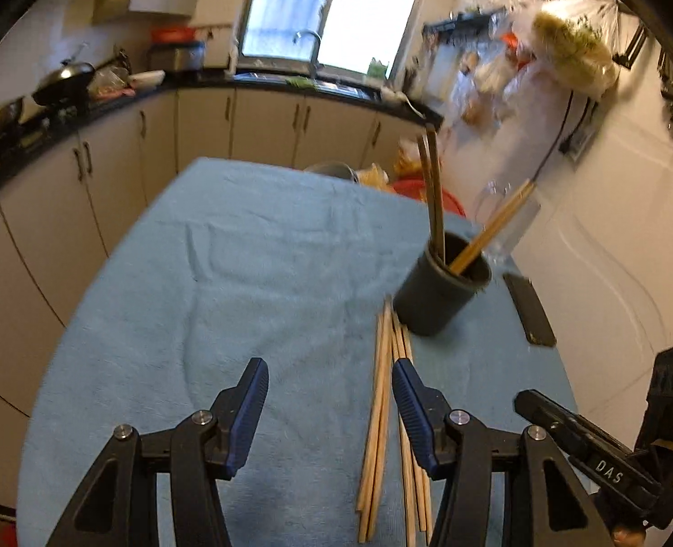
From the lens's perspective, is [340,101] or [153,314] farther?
[340,101]

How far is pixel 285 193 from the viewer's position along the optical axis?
0.452 m

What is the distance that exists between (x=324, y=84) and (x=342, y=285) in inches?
58.95

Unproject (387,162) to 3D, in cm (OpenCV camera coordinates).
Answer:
(28.1, -61.0, 141.8)

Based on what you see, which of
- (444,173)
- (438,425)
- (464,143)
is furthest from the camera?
(444,173)

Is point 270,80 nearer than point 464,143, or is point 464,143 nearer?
point 464,143

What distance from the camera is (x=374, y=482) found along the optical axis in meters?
0.179

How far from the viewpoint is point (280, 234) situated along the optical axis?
1.219ft

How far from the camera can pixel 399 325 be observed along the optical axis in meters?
0.307

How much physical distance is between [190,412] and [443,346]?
27.8cm

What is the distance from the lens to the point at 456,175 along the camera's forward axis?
105.9 cm

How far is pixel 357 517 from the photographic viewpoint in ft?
0.506

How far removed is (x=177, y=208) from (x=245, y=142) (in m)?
1.187

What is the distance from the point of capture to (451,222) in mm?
553

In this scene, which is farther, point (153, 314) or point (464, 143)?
point (464, 143)

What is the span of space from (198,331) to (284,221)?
0.697ft

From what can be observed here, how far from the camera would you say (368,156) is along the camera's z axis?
140.2 centimetres

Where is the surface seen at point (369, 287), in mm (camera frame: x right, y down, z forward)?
(41, 17, 343)

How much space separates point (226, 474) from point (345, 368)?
204mm

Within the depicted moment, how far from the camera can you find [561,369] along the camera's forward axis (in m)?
0.333

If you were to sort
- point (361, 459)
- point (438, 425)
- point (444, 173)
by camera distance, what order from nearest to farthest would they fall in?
point (438, 425), point (361, 459), point (444, 173)

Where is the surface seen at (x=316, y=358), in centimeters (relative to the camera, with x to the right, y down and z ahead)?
(-1.8, 8.0, 25.4)

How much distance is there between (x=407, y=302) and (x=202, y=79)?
1.567 m
